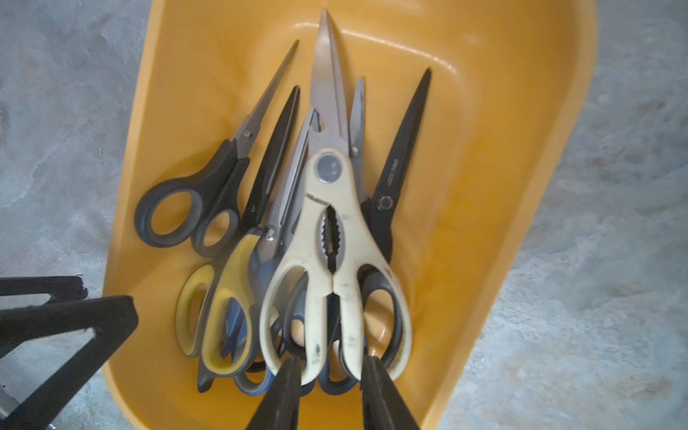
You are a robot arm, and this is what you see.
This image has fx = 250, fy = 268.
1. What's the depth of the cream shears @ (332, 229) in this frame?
approximately 14.1 centimetres
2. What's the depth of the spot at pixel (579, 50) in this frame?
approximately 8.4 centimetres
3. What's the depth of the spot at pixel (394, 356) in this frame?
approximately 13.9 centimetres
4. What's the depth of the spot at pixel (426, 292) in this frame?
approximately 14.4 centimetres
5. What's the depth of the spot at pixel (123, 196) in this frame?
approximately 11.1 centimetres
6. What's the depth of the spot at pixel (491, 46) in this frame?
approximately 12.3 centimetres
